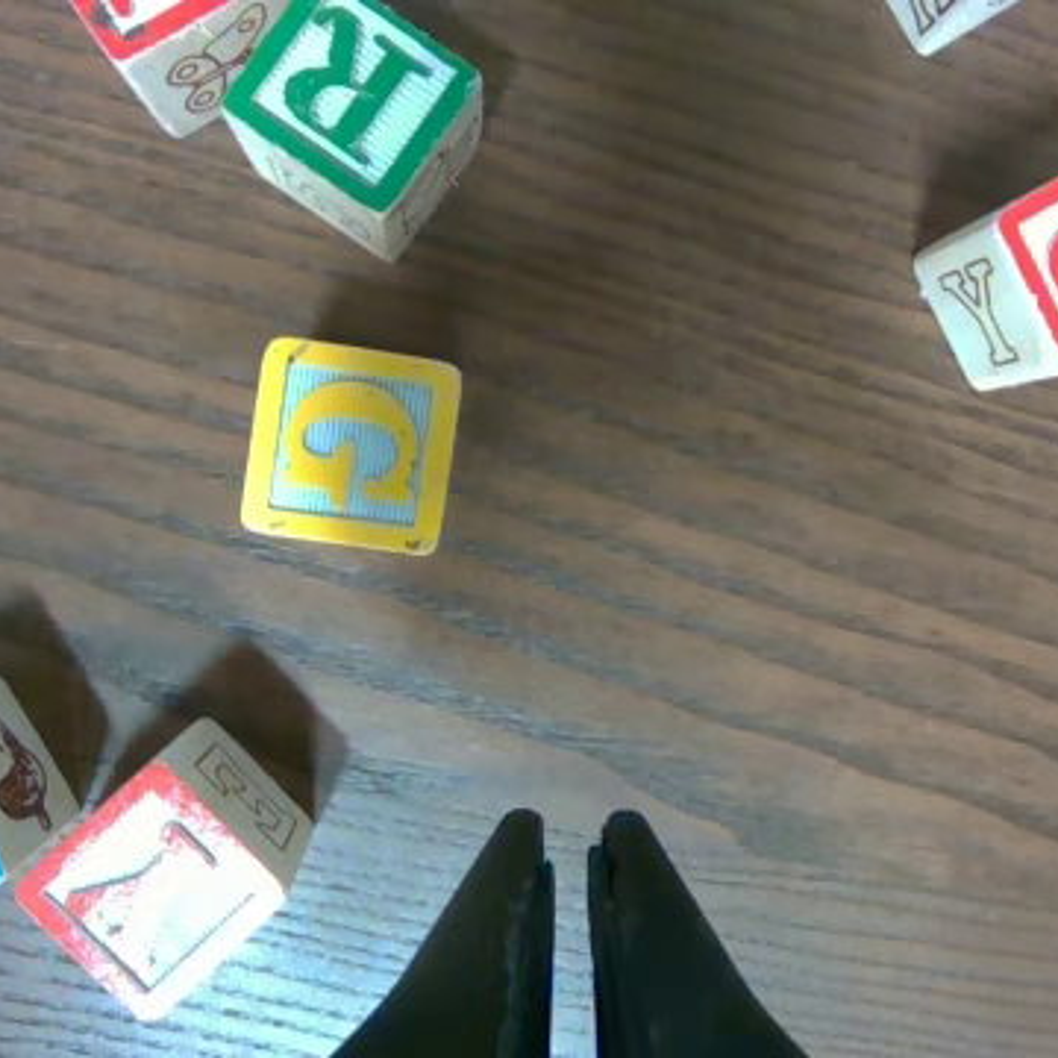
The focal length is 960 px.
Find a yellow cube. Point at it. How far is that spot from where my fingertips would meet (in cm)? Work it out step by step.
Where the fingertips would meet: at (553, 867), depth ≈ 9.5 cm
Yellow cube: at (357, 407), depth ≈ 14.5 cm
Ahead = object depth - fingertip depth = 14.5 - 9.5 = 5.0 cm
Right of the fingertips ≈ -3.0 cm
Down from the fingertips ≈ -5.2 cm
Total distance = sqrt(ahead^2 + right^2 + down^2) = sqrt(5.0^2 + (-3.0)^2 + (-5.2)^2) = 7.8 cm
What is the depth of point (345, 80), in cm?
14.4
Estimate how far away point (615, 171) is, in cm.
18.0
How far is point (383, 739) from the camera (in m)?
0.178
